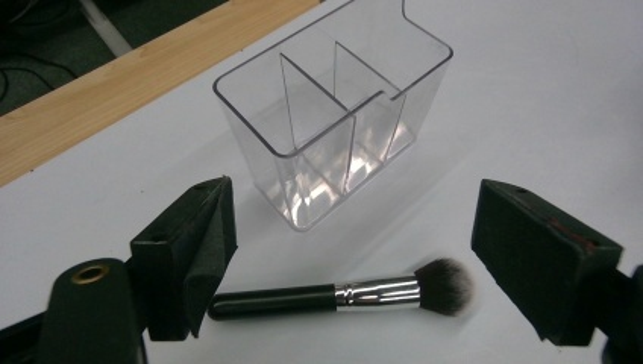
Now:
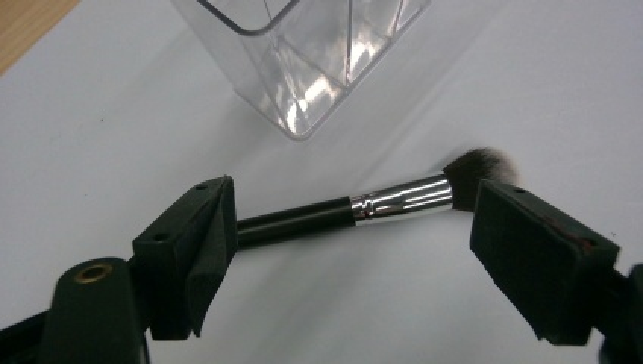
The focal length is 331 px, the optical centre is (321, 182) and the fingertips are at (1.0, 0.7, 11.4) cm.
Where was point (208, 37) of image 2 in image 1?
[244, 140]
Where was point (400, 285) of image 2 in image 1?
out of view
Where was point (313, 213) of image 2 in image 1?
[302, 294]
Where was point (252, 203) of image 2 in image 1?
[252, 280]
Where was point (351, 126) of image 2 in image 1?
[343, 226]
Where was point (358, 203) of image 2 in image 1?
[341, 291]
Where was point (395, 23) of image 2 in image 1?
[386, 152]
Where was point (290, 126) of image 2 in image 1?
[294, 218]
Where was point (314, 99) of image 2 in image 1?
[317, 198]
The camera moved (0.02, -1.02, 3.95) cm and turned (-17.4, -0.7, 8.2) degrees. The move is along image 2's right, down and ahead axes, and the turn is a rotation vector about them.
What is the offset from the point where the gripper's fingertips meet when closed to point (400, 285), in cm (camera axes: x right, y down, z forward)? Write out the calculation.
Match in image 1: out of view, so can't triangulate
Depth ≈ 17.4 cm
Right of the camera = (x − centre x) × depth / focal length = (400 − 321) × 17.4 / 331 = 4.2 cm
Down from the camera = (y − centre y) × depth / focal length = (285 − 182) × 17.4 / 331 = 5.4 cm
Offset = (right, down, depth) − fingertips = (4.2, 5.4, 17.4) − (1.0, 0.7, 11.4) = (3.2, 4.7, 6.0) cm
Would the fingertips close on that exact spot? no
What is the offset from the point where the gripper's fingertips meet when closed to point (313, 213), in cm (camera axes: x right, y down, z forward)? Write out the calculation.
Match in image 1: (302, 294)
Lens distortion: small
With the camera's turn undone = (302, 294) rotated by (17.4, 0.7, -8.2) degrees = (315, 191)
Disparity in y = 191 − 213 = -22 px
Pixels from centre = 191 − 182 = 9 px
Depth = (focal length × move down − pixels from centre × move ahead) / disparity = (331 × (-1.02) − 9 × 3.95) / (-22) = (-337.62 − 35.55) / (-22) = -373.17 / (-22) = 17.0 cm
Right of the camera = (x − centre x) × depth / focal length = (313 − 321) × 17.0 / 331 = -0.4 cm
Down from the camera = (y − centre y) × depth / focal length = (213 − 182) × 17.0 / 331 = 1.6 cm
Offset = (right, down, depth) − fingertips = (-0.4, 1.6, 17.0) − (1.0, 0.7, 11.4) = (-1.4, 0.9, 5.6) cm
Would the fingertips close on that exact spot? no
